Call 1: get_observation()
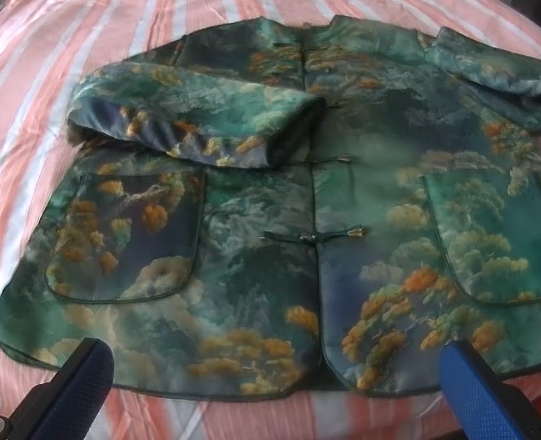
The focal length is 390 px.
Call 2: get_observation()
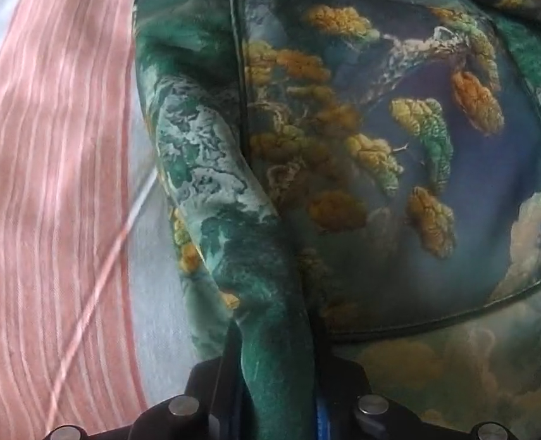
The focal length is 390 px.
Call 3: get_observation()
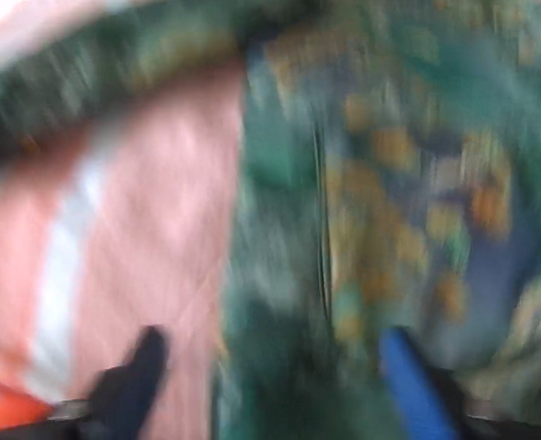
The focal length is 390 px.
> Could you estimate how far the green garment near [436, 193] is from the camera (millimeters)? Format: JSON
{"value_mm": 211}
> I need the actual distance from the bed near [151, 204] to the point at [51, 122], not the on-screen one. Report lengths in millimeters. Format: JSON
{"value_mm": 123}
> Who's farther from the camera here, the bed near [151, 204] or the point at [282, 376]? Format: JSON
{"value": "bed near [151, 204]"}
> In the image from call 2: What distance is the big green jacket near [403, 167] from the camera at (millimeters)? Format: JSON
{"value_mm": 138}
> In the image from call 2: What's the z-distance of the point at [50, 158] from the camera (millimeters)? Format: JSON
{"value_mm": 156}
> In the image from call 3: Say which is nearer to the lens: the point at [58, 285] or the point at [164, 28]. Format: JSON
{"value": "point at [58, 285]"}
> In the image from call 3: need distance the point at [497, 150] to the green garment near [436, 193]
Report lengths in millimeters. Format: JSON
{"value_mm": 74}
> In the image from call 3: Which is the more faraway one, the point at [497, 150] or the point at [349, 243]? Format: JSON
{"value": "point at [497, 150]"}
